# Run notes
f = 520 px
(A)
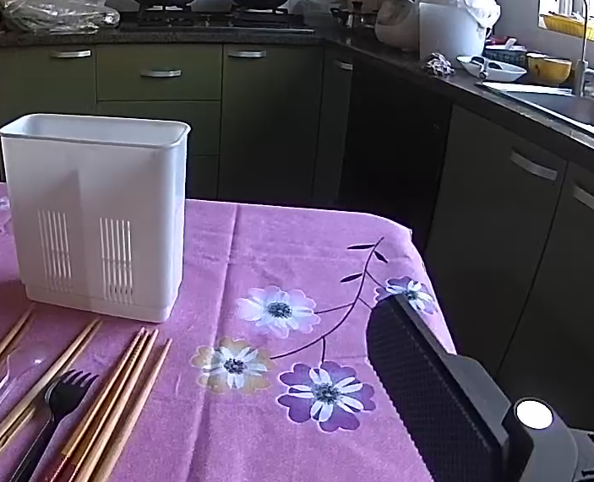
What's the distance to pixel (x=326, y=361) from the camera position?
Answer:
approx. 16.0 inches
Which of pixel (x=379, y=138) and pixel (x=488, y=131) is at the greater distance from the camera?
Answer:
pixel (x=379, y=138)
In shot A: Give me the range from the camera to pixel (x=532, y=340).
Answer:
approx. 36.8 inches
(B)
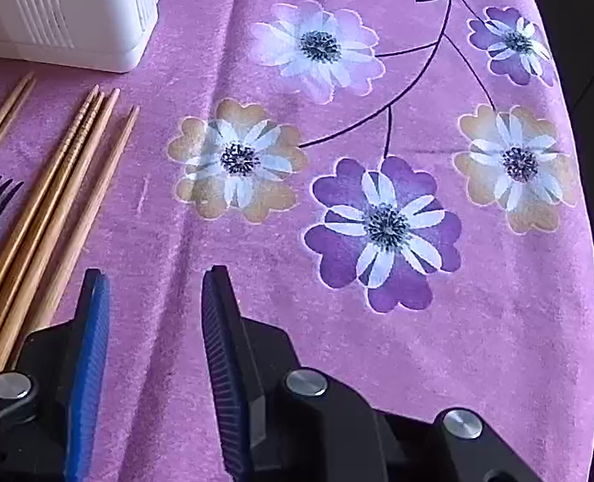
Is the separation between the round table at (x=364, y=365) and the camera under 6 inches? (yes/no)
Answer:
no
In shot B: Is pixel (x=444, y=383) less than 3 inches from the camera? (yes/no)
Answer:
no
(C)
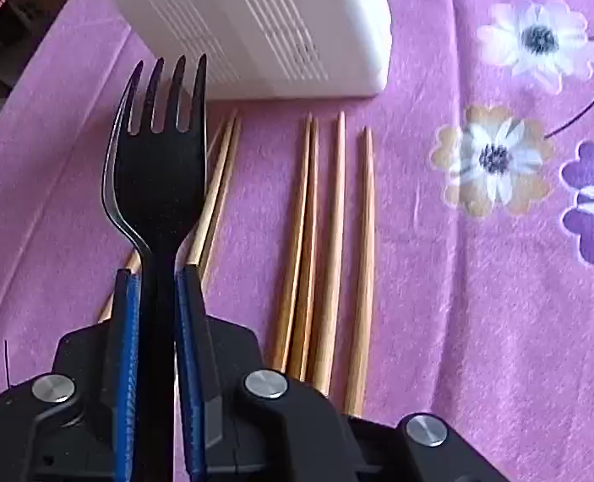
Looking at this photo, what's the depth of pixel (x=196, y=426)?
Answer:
approx. 3.0 inches
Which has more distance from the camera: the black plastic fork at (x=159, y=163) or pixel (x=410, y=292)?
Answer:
pixel (x=410, y=292)
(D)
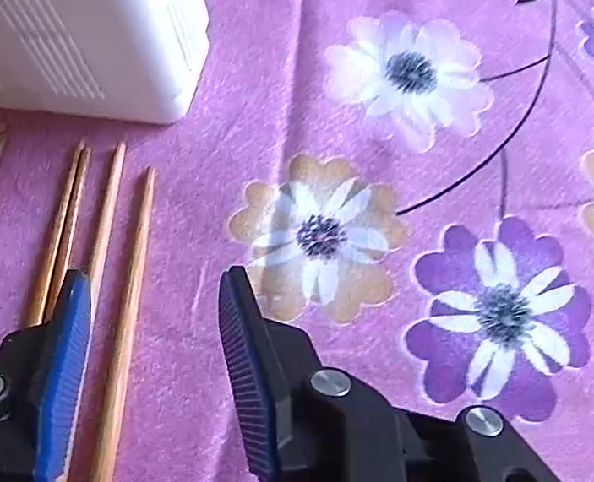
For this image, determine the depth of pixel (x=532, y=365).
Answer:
approx. 6.4 inches
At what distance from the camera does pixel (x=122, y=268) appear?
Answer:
approx. 7.2 inches
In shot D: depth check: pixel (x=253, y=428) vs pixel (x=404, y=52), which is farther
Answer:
pixel (x=404, y=52)
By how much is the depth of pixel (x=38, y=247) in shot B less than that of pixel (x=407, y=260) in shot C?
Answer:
1.4 inches
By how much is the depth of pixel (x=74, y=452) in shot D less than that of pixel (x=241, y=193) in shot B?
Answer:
2.8 inches
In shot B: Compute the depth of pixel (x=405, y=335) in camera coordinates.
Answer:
approx. 8.3 inches
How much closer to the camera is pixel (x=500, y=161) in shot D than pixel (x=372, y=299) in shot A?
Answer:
11.8 inches
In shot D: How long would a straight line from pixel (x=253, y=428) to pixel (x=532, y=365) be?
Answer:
approx. 4.7 inches
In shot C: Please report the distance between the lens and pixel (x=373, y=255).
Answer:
approx. 9.5 inches
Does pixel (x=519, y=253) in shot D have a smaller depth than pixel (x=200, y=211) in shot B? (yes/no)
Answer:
yes
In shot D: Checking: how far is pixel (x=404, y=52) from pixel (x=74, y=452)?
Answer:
approx. 8.1 inches
